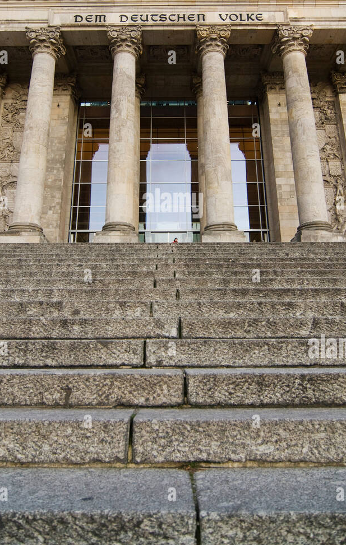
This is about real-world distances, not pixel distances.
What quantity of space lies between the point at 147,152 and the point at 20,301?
16.6 metres

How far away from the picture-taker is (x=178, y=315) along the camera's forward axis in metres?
5.29

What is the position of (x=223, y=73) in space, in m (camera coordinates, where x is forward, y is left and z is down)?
(15.79, -1.96, -7.75)

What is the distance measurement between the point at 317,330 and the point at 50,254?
6784mm

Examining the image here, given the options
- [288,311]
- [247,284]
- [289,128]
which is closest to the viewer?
[288,311]

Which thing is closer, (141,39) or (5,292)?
(5,292)

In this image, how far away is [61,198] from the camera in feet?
60.0

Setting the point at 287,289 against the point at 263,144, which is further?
the point at 263,144

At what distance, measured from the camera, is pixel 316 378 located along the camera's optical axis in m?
3.54

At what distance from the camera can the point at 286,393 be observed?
3.51 metres

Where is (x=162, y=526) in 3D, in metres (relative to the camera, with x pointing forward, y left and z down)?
(2.18, 0.05, 1.22)

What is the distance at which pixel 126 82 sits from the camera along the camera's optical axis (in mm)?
15617

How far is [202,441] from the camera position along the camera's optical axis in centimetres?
297

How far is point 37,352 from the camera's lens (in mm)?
4302

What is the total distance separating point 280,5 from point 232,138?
6.24 meters

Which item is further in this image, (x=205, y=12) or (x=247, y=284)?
(x=205, y=12)

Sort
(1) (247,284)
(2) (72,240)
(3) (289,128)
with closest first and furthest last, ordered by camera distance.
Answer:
(1) (247,284)
(3) (289,128)
(2) (72,240)

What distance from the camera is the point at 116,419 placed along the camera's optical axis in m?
3.02

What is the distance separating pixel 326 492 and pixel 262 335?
7.86 ft

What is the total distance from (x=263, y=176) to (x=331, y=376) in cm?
1789

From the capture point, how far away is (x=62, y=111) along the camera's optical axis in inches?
748

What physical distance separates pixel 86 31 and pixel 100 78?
136 inches

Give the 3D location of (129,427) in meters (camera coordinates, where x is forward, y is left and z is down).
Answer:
(3.02, 0.29, 1.05)
